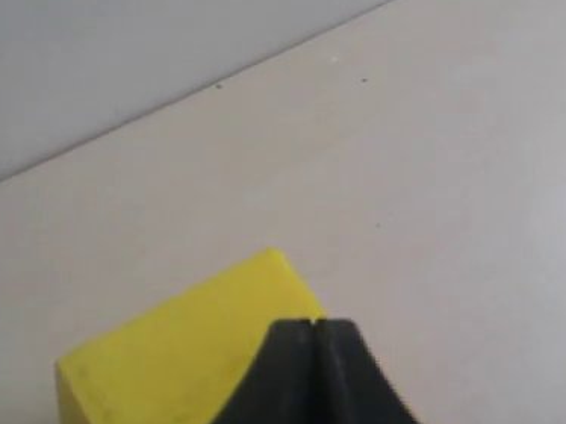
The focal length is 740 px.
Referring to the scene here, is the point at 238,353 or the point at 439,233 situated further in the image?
the point at 439,233

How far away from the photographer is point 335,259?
266mm

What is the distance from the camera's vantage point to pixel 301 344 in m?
0.11

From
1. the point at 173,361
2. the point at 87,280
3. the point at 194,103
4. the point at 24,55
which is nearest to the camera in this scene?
the point at 173,361

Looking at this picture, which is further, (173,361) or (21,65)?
(21,65)

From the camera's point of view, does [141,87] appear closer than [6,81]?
No

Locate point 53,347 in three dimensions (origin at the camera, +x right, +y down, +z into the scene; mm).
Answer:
(-68, 40, 228)

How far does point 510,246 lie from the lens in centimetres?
28.6

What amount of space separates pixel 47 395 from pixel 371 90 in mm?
178

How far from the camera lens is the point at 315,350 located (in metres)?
0.10

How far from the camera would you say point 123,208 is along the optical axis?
26.0cm

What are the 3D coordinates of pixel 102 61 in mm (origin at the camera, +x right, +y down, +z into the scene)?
(-58, -48, 240)

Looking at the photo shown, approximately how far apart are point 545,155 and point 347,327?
23.4 centimetres

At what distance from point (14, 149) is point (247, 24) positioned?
0.10 m

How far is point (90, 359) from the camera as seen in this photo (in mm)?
167

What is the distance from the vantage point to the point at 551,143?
32.3cm

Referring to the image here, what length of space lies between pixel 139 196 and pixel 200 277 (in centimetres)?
3.8

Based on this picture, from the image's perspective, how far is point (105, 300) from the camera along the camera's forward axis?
0.787 feet

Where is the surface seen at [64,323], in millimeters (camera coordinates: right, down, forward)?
(-67, 34, 233)

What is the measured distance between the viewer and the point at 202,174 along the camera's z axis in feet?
0.90

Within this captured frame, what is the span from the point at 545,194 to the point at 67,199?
0.19 m

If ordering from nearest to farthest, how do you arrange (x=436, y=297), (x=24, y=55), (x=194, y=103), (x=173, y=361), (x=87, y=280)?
1. (x=173, y=361)
2. (x=24, y=55)
3. (x=87, y=280)
4. (x=436, y=297)
5. (x=194, y=103)

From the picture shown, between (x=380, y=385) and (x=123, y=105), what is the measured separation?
198 millimetres
